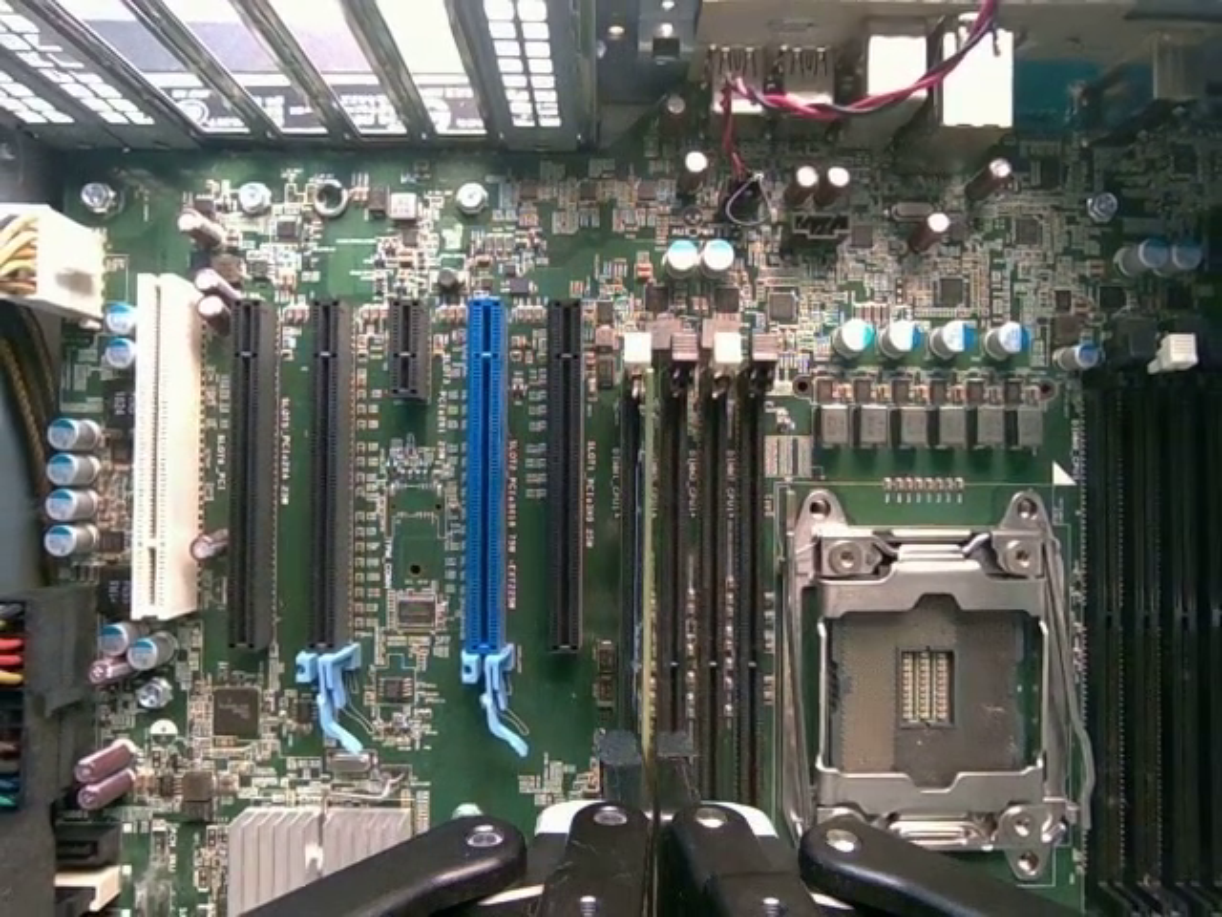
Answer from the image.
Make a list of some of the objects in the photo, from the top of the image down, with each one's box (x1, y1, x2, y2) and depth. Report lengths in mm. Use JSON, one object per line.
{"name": "green computer motherboard", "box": [71, 132, 1222, 915], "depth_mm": 203}
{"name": "white expansion slot", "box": [132, 275, 202, 621], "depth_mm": 190}
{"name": "blue expansion slot", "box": [460, 296, 527, 757], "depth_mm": 190}
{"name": "black expansion slot", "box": [388, 298, 432, 403], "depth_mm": 195}
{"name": "black expansion slot", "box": [227, 300, 281, 651], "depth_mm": 195}
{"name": "black memory slot", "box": [546, 300, 584, 653], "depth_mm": 197}
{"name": "black expansion slot", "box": [309, 300, 353, 648], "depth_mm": 197}
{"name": "black expansion slot", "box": [655, 332, 699, 734], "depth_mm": 189}
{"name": "black expansion slot", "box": [733, 334, 779, 806], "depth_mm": 192}
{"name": "black memory slot", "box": [695, 374, 731, 799], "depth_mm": 202}
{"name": "black memory slot", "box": [617, 384, 645, 730], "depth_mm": 201}
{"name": "silver capacitor", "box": [46, 416, 103, 453], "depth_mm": 193}
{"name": "silver capacitor", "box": [46, 453, 103, 487], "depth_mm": 193}
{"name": "silver capacitor", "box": [44, 487, 99, 522], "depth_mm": 193}
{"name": "silver capacitor", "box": [44, 523, 99, 558], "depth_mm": 192}
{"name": "silver capacitor", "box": [97, 621, 143, 657], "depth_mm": 193}
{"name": "silver capacitor", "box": [126, 630, 179, 671], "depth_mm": 192}
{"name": "silver capacitor", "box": [136, 676, 174, 711], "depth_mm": 198}
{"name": "silver capacitor", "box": [73, 739, 137, 783], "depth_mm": 196}
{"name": "silver capacitor", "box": [76, 768, 136, 810], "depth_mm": 189}

